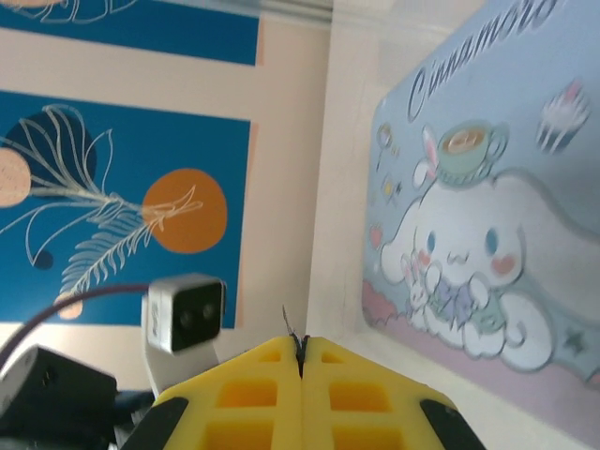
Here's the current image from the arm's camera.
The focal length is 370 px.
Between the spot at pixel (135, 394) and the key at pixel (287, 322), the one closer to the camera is the spot at pixel (135, 394).
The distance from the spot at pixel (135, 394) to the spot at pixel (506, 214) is 28 centimeters.
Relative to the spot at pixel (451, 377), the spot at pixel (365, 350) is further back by 15 centimeters.
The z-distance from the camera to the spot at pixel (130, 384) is 69 centimeters.
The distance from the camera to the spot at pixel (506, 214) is 11 centimeters.
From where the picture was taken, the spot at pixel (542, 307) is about 9 centimeters away.
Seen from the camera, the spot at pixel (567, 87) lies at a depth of 9 centimeters.
